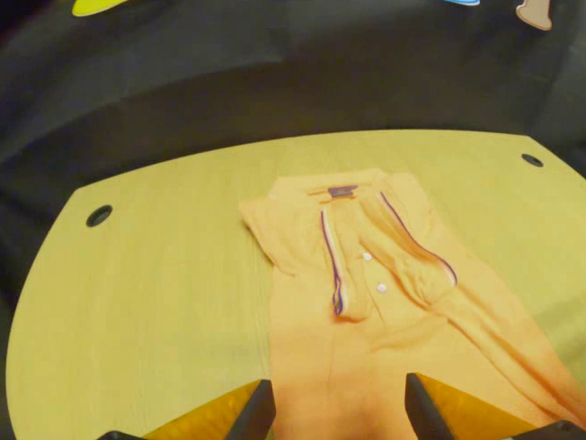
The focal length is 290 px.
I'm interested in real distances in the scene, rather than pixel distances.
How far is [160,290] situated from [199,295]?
0.054 meters

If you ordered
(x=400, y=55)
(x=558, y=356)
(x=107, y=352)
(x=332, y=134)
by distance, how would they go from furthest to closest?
(x=332, y=134) → (x=400, y=55) → (x=107, y=352) → (x=558, y=356)

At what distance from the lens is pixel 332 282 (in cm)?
25.5

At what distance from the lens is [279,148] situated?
0.537 meters

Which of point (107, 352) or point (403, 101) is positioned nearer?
point (107, 352)

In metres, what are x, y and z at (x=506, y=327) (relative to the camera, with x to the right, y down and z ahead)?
(0.183, 0.102, 0.181)

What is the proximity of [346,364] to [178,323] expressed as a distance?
170 millimetres

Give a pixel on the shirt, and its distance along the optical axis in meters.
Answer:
(354, 352), 0.199 meters

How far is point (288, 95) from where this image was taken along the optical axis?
492mm

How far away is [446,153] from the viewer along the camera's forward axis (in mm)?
451

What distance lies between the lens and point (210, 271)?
12.14 inches

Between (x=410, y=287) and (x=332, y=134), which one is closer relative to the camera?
(x=410, y=287)

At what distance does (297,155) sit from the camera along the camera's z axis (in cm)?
50.8

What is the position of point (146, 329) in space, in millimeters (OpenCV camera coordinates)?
(-157, 121, 252)

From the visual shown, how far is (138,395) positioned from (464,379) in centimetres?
28.7

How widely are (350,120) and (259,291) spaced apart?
426 millimetres

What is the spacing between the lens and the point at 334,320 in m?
0.225

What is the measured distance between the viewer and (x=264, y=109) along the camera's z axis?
0.515m
